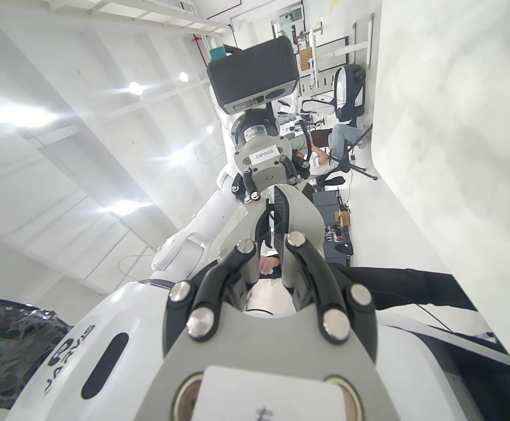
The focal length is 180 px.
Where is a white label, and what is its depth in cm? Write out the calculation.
Location: (231, 394)
Edges: (199, 393), (342, 393)
Size in the image = 342 - 199 = 143 px
Real size ≈ 3.7 cm
Depth = focal length * real size / size in the image = 180 * 3.7 / 143 = 4.7 cm
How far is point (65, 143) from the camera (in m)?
3.17
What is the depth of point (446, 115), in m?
0.20
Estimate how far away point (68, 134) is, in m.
3.18
